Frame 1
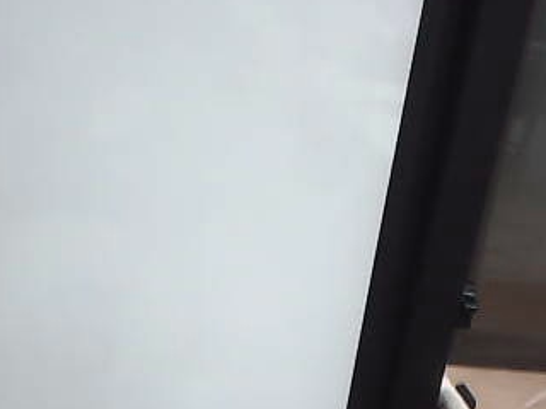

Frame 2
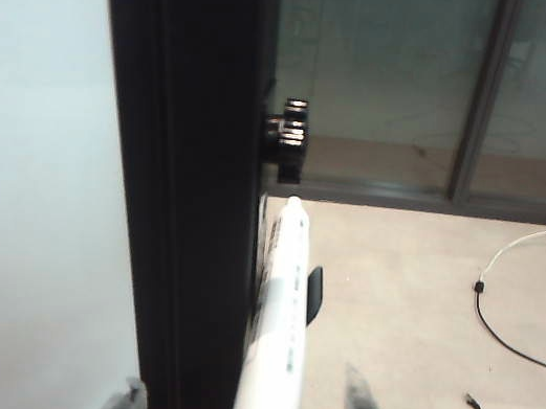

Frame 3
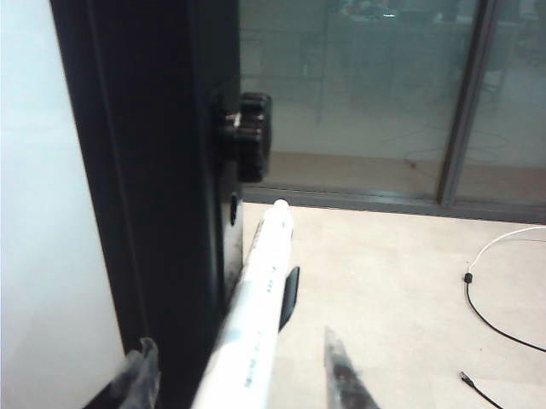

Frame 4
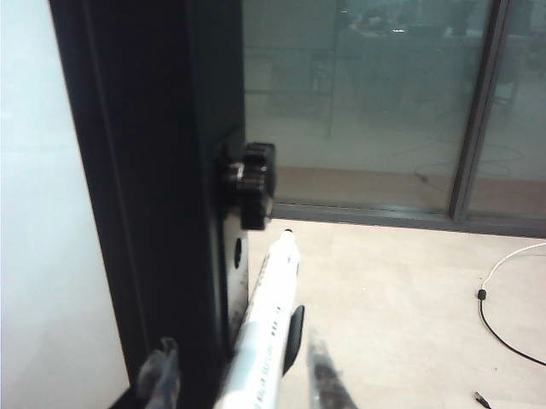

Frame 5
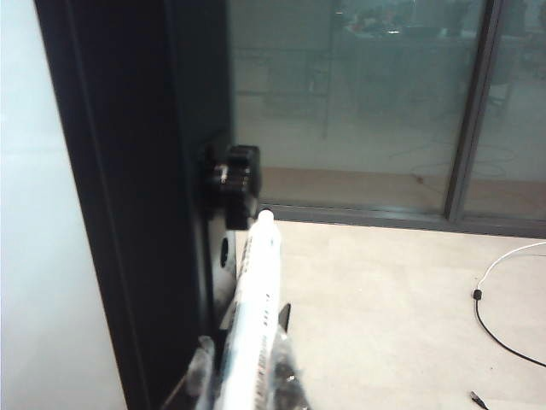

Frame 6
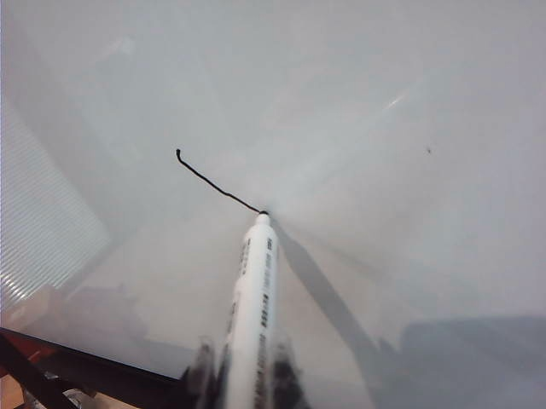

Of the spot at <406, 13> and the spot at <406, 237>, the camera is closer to the spot at <406, 13>.
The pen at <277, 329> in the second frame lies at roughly 12.2 cm from the camera.
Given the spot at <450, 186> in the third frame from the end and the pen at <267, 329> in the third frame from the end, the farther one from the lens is the spot at <450, 186> in the third frame from the end.
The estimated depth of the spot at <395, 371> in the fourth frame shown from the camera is 110.4 cm.
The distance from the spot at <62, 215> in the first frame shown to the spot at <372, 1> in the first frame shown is 14.4 cm.
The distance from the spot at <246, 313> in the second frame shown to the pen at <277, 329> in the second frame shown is 1.2 cm.
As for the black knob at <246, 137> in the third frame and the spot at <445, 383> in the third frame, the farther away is the spot at <445, 383> in the third frame.
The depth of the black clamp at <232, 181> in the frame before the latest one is 9.1 cm.
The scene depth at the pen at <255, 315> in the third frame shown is 10.1 cm.
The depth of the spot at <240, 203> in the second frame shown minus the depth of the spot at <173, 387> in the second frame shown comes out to -4.2 cm.
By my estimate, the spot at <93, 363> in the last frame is 51.3 cm from the camera.
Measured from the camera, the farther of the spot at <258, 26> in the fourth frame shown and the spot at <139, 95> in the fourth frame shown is the spot at <258, 26> in the fourth frame shown.
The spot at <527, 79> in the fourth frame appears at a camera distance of 150.3 cm.
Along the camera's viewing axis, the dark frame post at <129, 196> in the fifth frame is 8.7 cm out.
